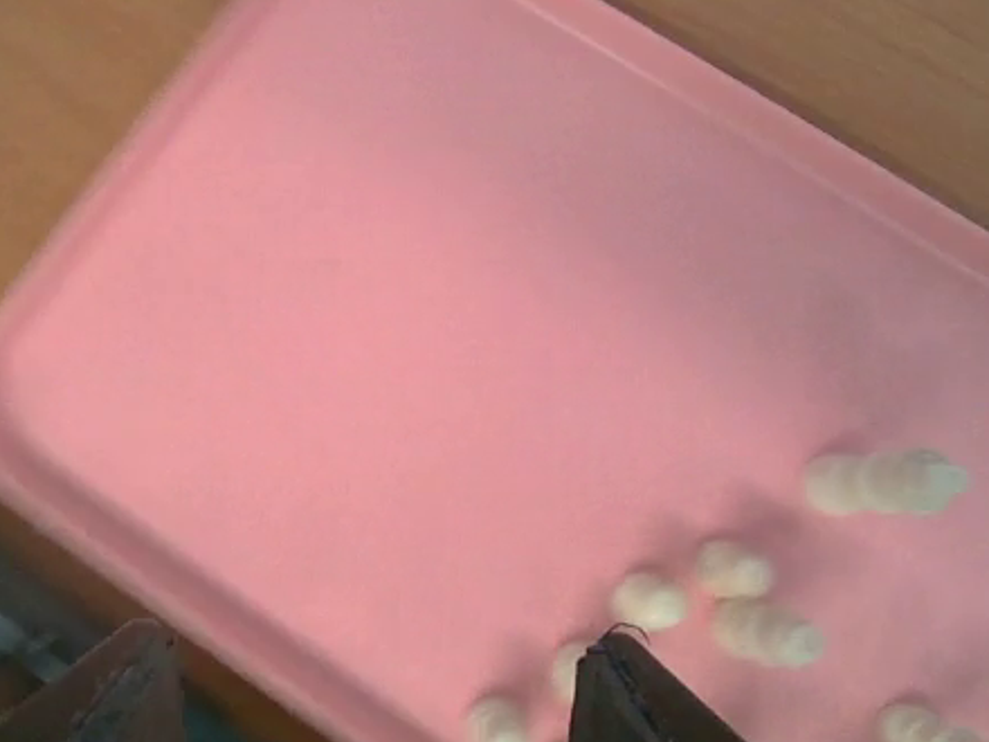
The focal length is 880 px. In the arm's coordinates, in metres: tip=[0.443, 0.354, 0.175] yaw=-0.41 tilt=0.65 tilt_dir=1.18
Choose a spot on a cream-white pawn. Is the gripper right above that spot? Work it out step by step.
Cream-white pawn: pixel (909, 480)
Spot straight below the gripper: (393, 595)
Error right in the image ≈ 0.122 m
Error up in the image ≈ 0.030 m
Image right, in the arm's axes = (cos(yaw), sin(yaw)) = (cos(-0.41), sin(-0.41)) = (0.917, -0.399)
Image up, in the arm's axes = (-sin(yaw), cos(yaw)) = (0.399, 0.917)
Move = error right × image right + error up × image up = 0.122 × (0.917, -0.399) + 0.030 × (0.399, 0.917) = (0.124, -0.021) m
Goal = tip + move = (0.443, 0.354) + (0.124, -0.021) = (0.567, 0.333) m
Length of the move = √(0.124² + (-0.021)²) = 0.126 m
Lined up (within 0.02 m)? 0.126 ≥ 0.02, so no
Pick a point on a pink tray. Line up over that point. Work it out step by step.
Pink tray: pixel (455, 304)
Spot straight below the gripper: (393, 595)
Error right in the image ≈ 0.018 m
Error up in the image ≈ 0.084 m
Image right, in the arm's axes = (cos(yaw), sin(yaw)) = (cos(-0.41), sin(-0.41)) = (0.917, -0.399)
Image up, in the arm's axes = (-sin(yaw), cos(yaw)) = (0.399, 0.917)
Move = error right × image right + error up × image up = 0.018 × (0.917, -0.399) + 0.084 × (0.399, 0.917) = (0.050, 0.070) m
Goal = tip + move = (0.443, 0.354) + (0.050, 0.070) = (0.493, 0.424) m
Length of the move = √(0.050² + 0.070²) = 0.086 m
Lined up already (within 0.02 m)? 0.086 ≥ 0.02, so no
